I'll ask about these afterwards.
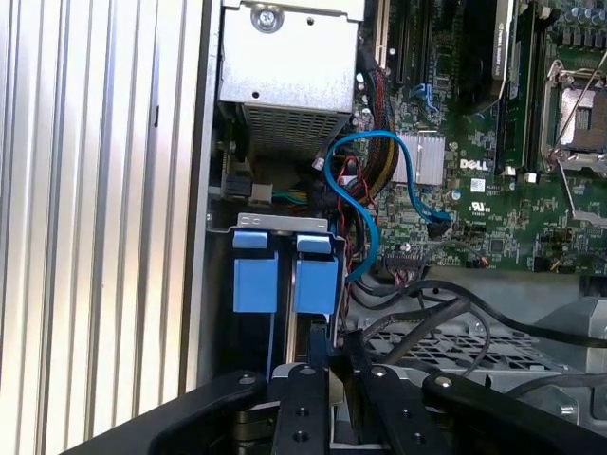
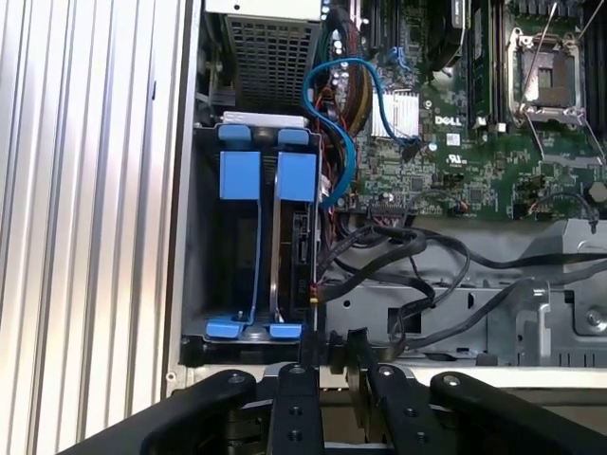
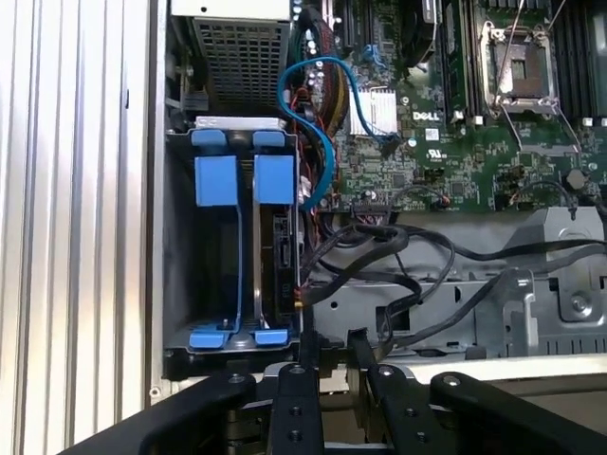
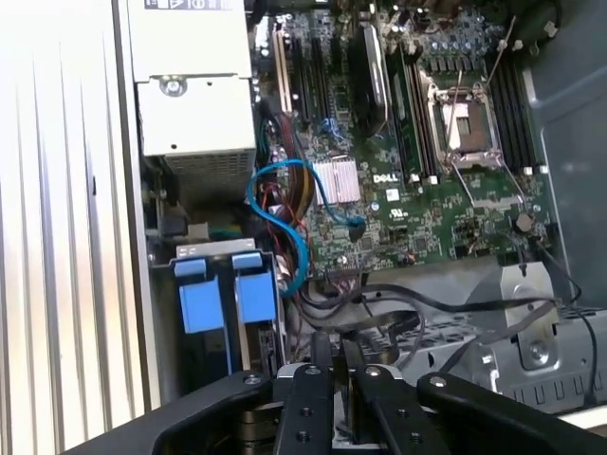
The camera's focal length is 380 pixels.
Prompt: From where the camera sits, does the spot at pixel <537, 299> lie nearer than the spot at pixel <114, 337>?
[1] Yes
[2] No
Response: 1

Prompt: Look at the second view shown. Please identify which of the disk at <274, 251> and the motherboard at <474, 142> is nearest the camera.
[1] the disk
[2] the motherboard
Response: 1

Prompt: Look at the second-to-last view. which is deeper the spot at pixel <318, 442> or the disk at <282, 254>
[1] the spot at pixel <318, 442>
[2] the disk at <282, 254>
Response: 2

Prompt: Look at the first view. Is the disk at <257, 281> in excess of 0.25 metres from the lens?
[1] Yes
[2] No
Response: 2

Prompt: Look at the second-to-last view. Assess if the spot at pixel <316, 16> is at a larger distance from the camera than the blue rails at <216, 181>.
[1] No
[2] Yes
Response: 2

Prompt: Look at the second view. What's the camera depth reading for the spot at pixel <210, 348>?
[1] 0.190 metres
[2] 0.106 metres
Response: 1

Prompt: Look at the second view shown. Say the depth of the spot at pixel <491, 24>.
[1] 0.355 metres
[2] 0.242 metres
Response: 1

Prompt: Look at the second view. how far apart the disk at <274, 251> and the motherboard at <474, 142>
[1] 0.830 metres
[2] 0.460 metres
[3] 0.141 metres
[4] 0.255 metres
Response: 4

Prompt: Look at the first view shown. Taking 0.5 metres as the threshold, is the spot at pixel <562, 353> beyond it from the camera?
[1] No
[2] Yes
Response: 1

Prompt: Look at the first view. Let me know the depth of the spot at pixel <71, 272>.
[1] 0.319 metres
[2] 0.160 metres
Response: 1

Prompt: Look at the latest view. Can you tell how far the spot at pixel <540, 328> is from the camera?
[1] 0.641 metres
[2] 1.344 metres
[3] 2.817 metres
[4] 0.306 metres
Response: 4

